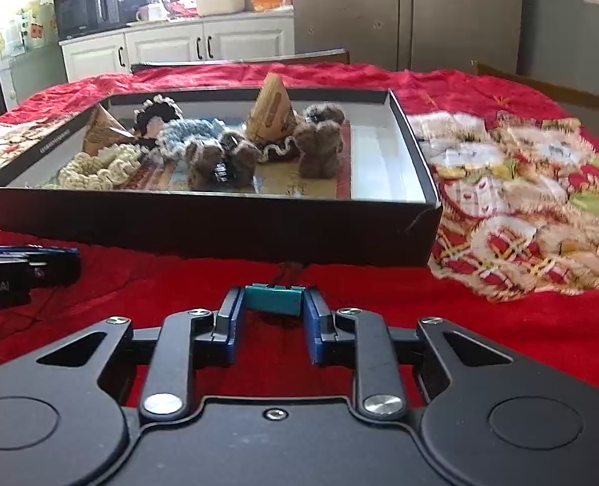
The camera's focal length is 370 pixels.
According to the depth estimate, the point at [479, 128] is 359 millimeters from the camera.
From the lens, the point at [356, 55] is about 1270 millimeters away.
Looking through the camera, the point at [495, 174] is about 284 millimeters away.
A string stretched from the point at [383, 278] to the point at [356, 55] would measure 1302 millimeters.
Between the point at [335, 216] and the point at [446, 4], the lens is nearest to the point at [335, 216].
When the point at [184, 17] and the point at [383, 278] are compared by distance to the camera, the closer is the point at [383, 278].
